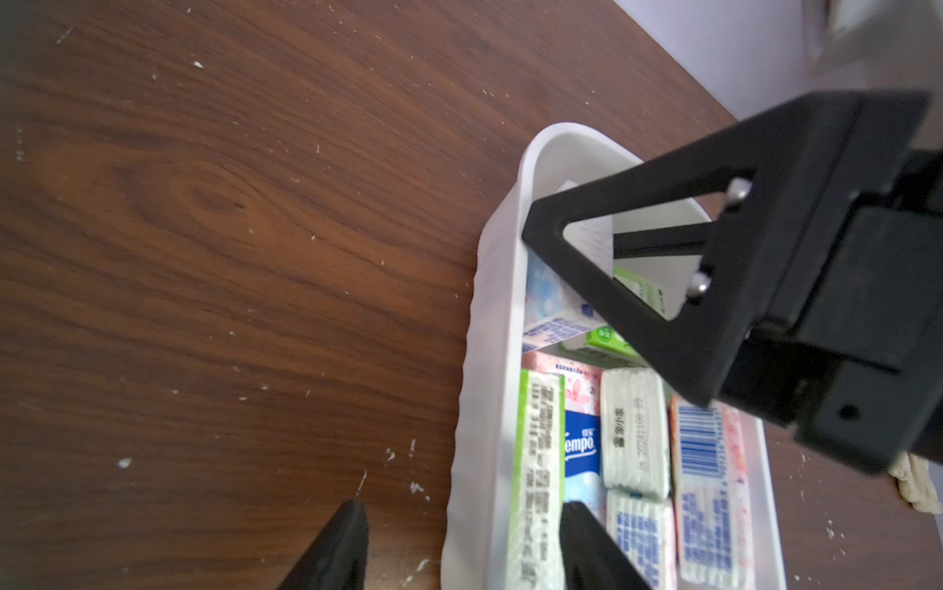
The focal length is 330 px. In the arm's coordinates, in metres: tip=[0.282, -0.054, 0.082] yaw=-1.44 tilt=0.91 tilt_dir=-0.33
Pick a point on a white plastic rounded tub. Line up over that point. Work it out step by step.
White plastic rounded tub: pixel (571, 152)
Going straight down, the gripper lands at: (400, 482)
Gap right in the image: about 0.057 m
Gap up in the image: about 0.143 m
Image right, in the arm's axes = (cos(yaw), sin(yaw)) = (cos(-1.44), sin(-1.44)) = (0.130, -0.991)
Image up, in the arm's axes = (-sin(yaw), cos(yaw)) = (0.991, 0.130)
Move = gap right * image right + gap up * image up = 0.057 * (0.130, -0.991) + 0.143 * (0.991, 0.130) = (0.149, -0.038) m
Target = tip + move = (0.282, -0.054) + (0.149, -0.038) = (0.431, -0.092) m
Length of the move = sqrt(0.149^2 + (-0.038)^2) = 0.154 m
Lined up to begin with (within 0.02 m)? 0.154 >= 0.02, so no
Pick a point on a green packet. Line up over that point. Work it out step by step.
Green packet: pixel (600, 345)
Going straight down, the gripper lands at: (400, 482)
Gap right in the image: about 0.098 m
Gap up in the image: about 0.062 m
Image right, in the arm's axes = (cos(yaw), sin(yaw)) = (cos(-1.44), sin(-1.44)) = (0.130, -0.991)
Image up, in the arm's axes = (-sin(yaw), cos(yaw)) = (0.991, 0.130)
Move = gap right * image right + gap up * image up = 0.098 * (0.130, -0.991) + 0.062 * (0.991, 0.130) = (0.074, -0.089) m
Target = tip + move = (0.282, -0.054) + (0.074, -0.089) = (0.356, -0.143) m
Length of the move = sqrt(0.074^2 + (-0.089)^2) = 0.116 m
Lined up to begin with (within 0.02 m)? 0.116 >= 0.02, so no
